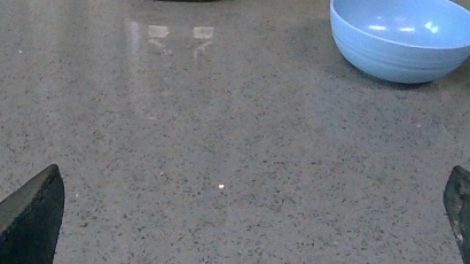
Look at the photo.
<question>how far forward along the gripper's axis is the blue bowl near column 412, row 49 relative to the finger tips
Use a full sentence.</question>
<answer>Moving straight along its axis, the tool tip reaches the level of the blue bowl after 25.2 centimeters.</answer>
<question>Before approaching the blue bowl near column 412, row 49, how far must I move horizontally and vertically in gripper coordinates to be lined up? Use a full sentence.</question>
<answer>To line the gripper up with the blue bowl near column 412, row 49 in its own frame, it should move 15.5 centimeters to the right and 8.8 centimeters down.</answer>
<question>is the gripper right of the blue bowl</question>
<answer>Nope.</answer>
